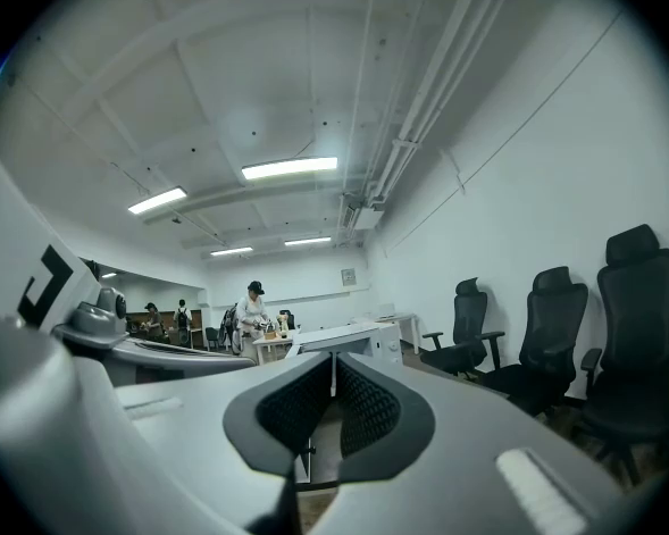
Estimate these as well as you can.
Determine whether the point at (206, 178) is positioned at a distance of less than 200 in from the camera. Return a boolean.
true
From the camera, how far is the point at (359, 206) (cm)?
345.3 cm, roughly.
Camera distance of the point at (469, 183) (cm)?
Looks like 148.3 cm.
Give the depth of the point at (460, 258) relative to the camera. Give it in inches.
Roughly 71.5 in.
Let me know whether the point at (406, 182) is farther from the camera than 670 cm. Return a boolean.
false
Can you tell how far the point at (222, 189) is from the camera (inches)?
Depth: 116.8 in.
